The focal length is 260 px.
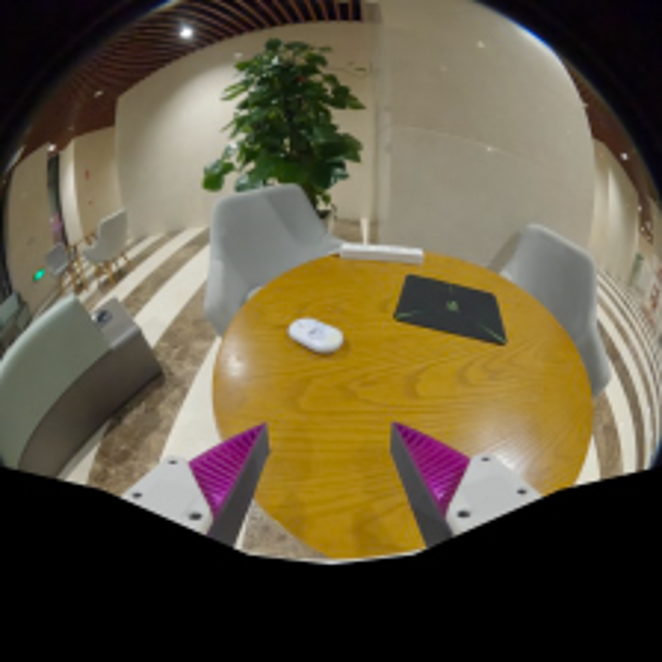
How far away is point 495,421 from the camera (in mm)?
311

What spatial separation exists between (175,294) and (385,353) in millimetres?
2250

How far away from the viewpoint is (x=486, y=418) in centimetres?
31.8

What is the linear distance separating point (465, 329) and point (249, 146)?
1.69 meters

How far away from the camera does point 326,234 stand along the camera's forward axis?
122.6 centimetres

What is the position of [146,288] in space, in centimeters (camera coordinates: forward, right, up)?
(217.3, -194.0, 44.0)

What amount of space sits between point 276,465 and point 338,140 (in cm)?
155.0

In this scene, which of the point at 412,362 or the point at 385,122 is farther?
the point at 385,122

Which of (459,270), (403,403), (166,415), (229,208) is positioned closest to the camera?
(403,403)

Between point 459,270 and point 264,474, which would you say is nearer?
point 264,474

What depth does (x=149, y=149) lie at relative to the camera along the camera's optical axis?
2.52 meters

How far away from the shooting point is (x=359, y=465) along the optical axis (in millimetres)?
281

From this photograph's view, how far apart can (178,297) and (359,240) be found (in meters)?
2.04

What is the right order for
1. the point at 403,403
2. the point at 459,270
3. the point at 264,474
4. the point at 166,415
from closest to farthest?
the point at 264,474 → the point at 403,403 → the point at 459,270 → the point at 166,415

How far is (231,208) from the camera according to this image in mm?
1038

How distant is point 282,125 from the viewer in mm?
1123

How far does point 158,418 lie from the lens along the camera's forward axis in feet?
3.62

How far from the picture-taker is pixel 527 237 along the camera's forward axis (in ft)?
2.92

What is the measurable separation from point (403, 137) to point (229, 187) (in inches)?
125.07

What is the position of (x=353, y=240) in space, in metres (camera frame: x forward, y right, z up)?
(2.894, 0.254, 1.041)

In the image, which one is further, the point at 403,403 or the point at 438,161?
the point at 438,161

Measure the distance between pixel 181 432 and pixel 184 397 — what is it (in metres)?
0.23

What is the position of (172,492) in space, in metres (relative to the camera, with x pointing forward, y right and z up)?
(0.069, -0.061, -0.062)
